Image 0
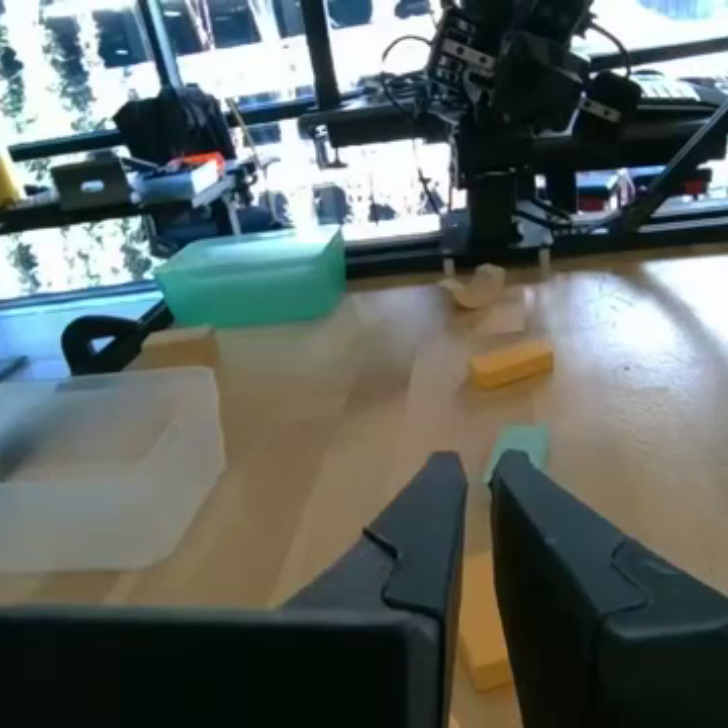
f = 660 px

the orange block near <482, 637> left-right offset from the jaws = Right: 0.7 inches
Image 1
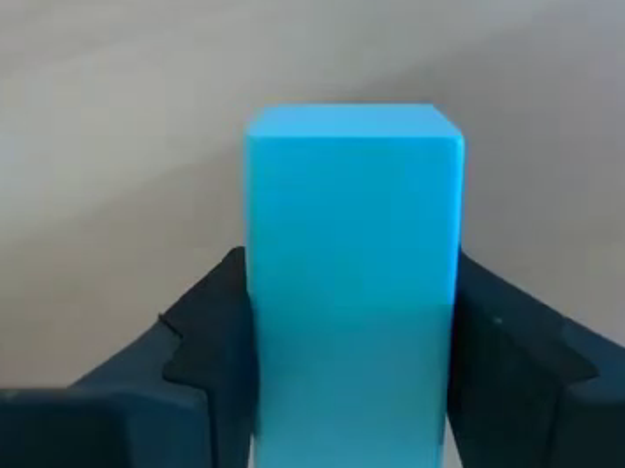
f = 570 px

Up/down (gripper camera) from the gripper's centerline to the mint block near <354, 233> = Up
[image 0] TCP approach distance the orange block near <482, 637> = 5.0 inches
